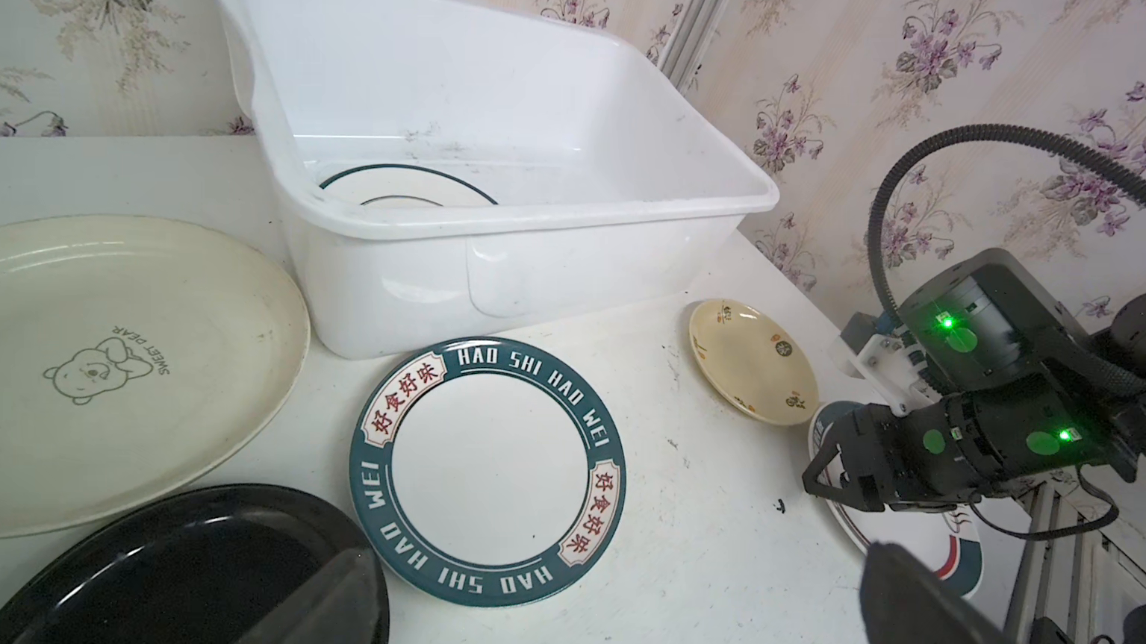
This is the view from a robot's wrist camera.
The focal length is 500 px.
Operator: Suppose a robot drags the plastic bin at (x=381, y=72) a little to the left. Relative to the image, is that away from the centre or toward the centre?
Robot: away from the centre
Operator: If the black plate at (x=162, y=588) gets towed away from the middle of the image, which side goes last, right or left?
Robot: right
